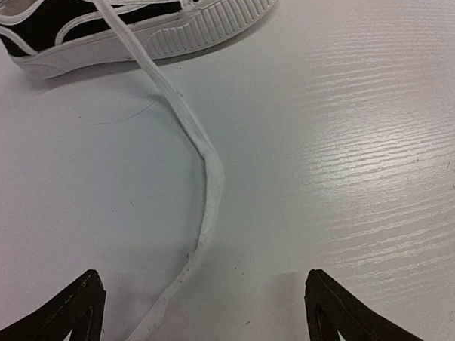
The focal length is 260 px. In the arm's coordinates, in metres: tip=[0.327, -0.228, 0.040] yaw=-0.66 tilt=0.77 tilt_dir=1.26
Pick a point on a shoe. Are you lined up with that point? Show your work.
Shoe: at (48, 23)
Where the gripper would land if it went straight down: (227, 273)
Error right in the image ≈ -0.112 m
Error up in the image ≈ 0.156 m
Image right, in the arm's axes = (cos(yaw), sin(yaw)) = (cos(-0.66), sin(-0.66)) = (0.790, -0.613)
Image up, in the arm's axes = (-sin(yaw), cos(yaw)) = (0.613, 0.790)
Move = error right × image right + error up × image up = -0.112 × (0.790, -0.613) + 0.156 × (0.613, 0.790) = (0.007, 0.192) m
New position = tip + move = (0.327, -0.228) + (0.007, 0.192) = (0.334, -0.036) m
Length of the move = √(0.007² + 0.192²) = 0.192 m
Lined up (within 0.02 m)? 0.192 ≥ 0.02, so no
